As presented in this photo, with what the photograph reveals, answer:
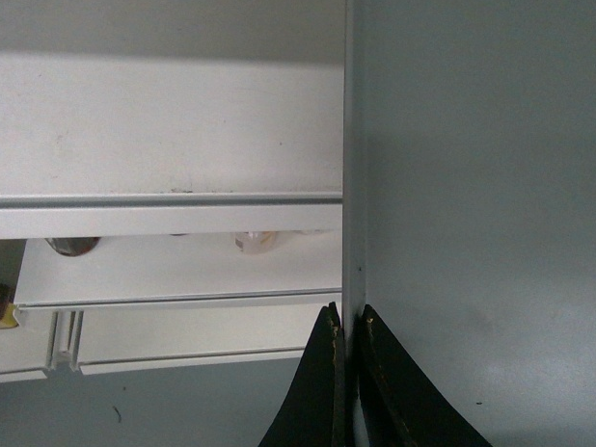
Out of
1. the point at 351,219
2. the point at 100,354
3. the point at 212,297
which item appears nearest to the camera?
the point at 351,219

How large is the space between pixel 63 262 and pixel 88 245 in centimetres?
5.3

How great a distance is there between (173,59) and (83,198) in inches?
5.60

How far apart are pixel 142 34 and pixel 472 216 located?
33.5 centimetres

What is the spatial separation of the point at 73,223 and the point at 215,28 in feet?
0.689

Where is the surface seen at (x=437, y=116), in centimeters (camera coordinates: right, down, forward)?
(4.3, -3.3, 11.9)

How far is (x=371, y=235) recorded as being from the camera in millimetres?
109

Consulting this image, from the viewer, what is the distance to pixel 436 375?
0.100 metres

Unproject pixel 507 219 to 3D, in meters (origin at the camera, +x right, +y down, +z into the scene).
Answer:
(0.064, -0.001, 0.116)

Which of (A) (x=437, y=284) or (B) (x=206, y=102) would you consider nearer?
(A) (x=437, y=284)

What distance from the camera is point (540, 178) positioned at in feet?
0.394

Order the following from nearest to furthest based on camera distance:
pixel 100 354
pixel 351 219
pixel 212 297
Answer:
pixel 351 219
pixel 212 297
pixel 100 354

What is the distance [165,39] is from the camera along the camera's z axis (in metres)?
0.340

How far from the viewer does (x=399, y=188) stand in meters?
0.113

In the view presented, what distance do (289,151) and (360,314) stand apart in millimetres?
221

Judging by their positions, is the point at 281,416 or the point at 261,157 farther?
the point at 261,157

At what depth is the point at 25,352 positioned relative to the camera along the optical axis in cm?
69.6

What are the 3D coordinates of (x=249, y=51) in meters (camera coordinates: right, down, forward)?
(-0.042, -0.150, 0.343)

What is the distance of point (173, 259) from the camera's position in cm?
58.2

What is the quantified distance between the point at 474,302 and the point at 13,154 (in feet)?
1.015

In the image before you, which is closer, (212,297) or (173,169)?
(173,169)

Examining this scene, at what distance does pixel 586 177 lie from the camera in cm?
12.2

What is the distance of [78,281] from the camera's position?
1.848 feet
